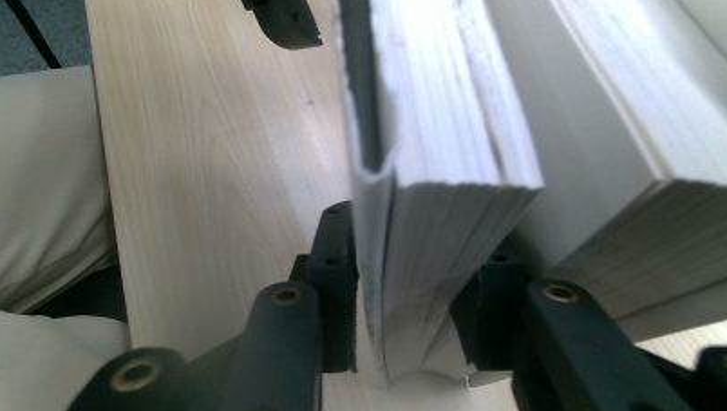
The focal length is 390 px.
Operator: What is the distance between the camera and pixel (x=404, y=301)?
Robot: 8.7 centimeters
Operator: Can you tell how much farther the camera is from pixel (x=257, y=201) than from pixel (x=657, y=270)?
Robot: 18.7 centimeters
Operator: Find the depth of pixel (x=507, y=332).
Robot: 8.0 centimeters
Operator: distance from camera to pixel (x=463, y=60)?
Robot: 7.1 centimeters
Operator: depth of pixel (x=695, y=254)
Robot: 7.4 centimeters
